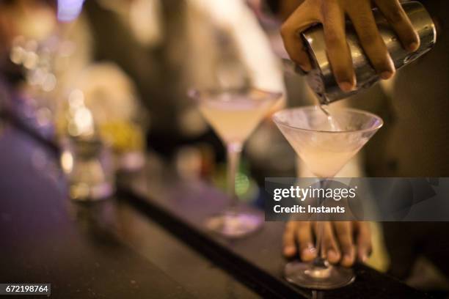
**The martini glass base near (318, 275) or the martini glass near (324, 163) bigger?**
martini glass

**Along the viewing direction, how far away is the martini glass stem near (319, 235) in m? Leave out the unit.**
0.698

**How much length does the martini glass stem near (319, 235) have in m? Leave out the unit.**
0.088

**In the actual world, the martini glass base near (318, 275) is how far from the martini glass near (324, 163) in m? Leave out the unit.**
0.114

